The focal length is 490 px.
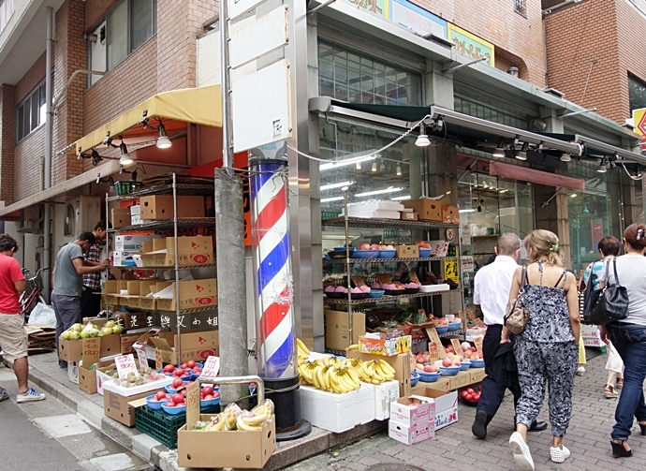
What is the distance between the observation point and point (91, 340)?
6840 mm

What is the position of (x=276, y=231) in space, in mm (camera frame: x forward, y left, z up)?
(4703, 446, 36)

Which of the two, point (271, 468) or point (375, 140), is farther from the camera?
point (375, 140)

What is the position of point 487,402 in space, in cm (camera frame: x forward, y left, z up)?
(496, -167, -169)

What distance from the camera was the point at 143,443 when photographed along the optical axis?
4691 mm

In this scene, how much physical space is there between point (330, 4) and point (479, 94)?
4937mm

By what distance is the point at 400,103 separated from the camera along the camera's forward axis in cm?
870

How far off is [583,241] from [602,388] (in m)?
8.63

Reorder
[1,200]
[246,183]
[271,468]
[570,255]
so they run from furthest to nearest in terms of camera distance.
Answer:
[1,200] → [570,255] → [246,183] → [271,468]

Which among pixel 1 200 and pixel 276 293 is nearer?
pixel 276 293

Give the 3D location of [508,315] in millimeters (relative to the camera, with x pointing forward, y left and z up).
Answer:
(4387, -1668, -714)

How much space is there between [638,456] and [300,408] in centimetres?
310

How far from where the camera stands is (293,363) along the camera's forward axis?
4.70 m

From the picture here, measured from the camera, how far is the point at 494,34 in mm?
12070

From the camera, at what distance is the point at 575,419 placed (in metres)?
5.47

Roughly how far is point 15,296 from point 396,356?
5.13 m

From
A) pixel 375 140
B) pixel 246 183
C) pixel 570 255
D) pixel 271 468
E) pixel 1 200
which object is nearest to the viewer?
pixel 271 468

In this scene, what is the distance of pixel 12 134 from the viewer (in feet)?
58.8

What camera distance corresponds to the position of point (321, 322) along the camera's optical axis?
6.64 metres

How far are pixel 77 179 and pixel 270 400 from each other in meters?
6.97

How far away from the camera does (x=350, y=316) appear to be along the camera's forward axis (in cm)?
661

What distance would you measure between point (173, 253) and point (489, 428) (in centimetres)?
441

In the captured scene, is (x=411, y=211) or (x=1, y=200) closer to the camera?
(x=411, y=211)
